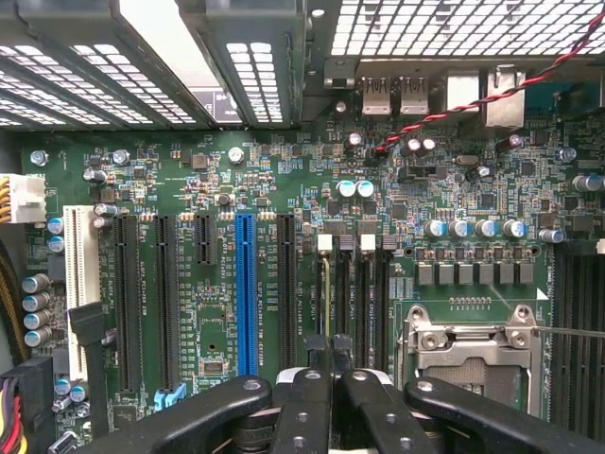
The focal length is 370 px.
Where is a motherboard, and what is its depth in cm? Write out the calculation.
Pixel: (223, 246)
Edge pixels: (37, 285), (553, 258)
Size in pixels = sqrt((553 - 37)**2 + (285 - 258)**2) = 517 px
Real size ~ 26.8 cm
Depth = focal length * real size / size in pixels = 370 * 26.8 / 517 = 19.2 cm
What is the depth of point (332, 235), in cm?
19.0
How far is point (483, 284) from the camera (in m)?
0.19
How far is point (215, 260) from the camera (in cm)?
18.8
